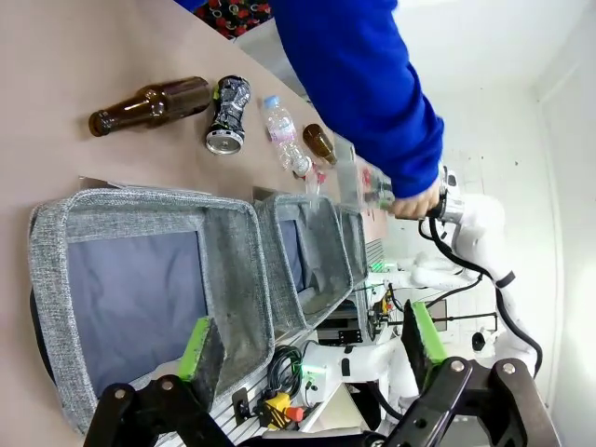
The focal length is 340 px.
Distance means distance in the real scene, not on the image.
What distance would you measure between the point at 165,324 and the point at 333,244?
0.46m

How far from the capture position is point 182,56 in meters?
0.45

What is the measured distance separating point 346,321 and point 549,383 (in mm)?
2934

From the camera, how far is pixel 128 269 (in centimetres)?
33.2

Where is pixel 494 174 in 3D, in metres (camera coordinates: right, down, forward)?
(2.078, -0.571, 3.140)

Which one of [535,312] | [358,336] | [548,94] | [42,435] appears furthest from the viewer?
[535,312]

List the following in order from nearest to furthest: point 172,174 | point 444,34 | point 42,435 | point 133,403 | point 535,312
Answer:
point 133,403
point 42,435
point 172,174
point 444,34
point 535,312

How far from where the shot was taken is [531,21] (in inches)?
73.26

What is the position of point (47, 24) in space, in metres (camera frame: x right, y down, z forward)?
(-0.259, -0.211, 0.232)

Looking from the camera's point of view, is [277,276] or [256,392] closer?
[277,276]

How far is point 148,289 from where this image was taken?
0.36 metres

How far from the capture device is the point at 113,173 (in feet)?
1.08

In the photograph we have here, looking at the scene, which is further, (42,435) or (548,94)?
(548,94)

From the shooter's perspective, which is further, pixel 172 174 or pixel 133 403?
pixel 172 174

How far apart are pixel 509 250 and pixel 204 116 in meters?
3.56

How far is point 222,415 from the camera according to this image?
64.2 cm

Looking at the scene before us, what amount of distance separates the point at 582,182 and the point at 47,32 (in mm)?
3693

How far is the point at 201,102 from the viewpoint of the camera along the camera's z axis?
1.359 ft

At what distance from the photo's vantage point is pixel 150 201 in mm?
287

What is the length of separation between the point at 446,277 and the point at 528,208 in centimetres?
185.5

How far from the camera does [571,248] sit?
2.66m

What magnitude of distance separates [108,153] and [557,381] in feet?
14.39

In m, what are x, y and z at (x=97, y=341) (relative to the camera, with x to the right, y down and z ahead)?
(-0.199, 0.112, 0.281)
